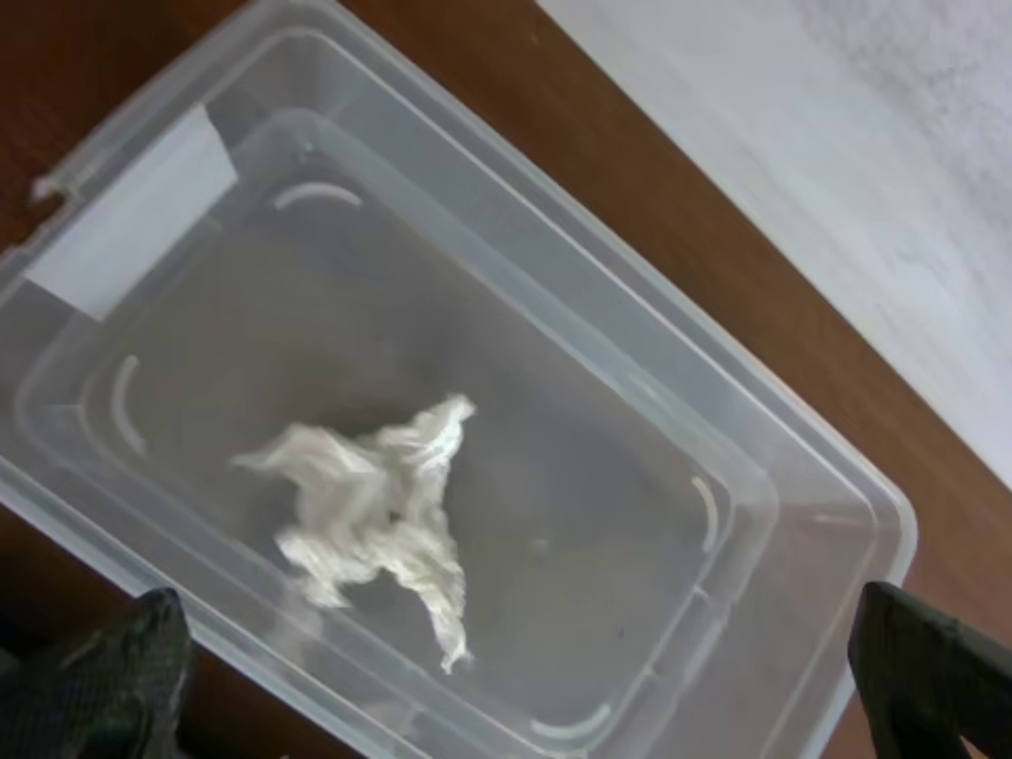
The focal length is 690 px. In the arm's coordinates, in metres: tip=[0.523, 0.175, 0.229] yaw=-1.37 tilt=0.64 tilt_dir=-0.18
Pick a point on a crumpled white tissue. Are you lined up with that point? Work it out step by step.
Crumpled white tissue: at (378, 517)
Spot straight below the gripper: (395, 523)
Offset right in the picture ~ -0.008 m
Offset up in the picture ~ 0.003 m
Picture right, in the arm's axes = (cos(yaw), sin(yaw)) = (cos(-1.37), sin(-1.37)) = (0.199, -0.980)
Picture up, in the arm's axes = (-sin(yaw), cos(yaw)) = (0.980, 0.199)
Move = offset right * picture right + offset up * picture up = -0.008 * (0.199, -0.980) + 0.003 * (0.980, 0.199) = (0.001, 0.008) m
Goal = tip + move = (0.523, 0.175) + (0.001, 0.008) = (0.524, 0.183) m
Length of the move = sqrt(0.001**2 + 0.008**2) = 0.008 m
Lined up (within 0.02 m)? 0.008 < 0.02, so yes
